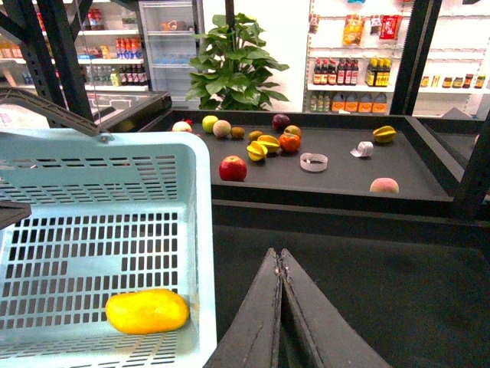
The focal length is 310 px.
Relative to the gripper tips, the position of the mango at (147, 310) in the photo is lower.
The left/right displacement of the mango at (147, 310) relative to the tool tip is 0.151 m to the left.
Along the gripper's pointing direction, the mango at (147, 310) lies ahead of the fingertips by 0.215 m.
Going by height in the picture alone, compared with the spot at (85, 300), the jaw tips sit higher.
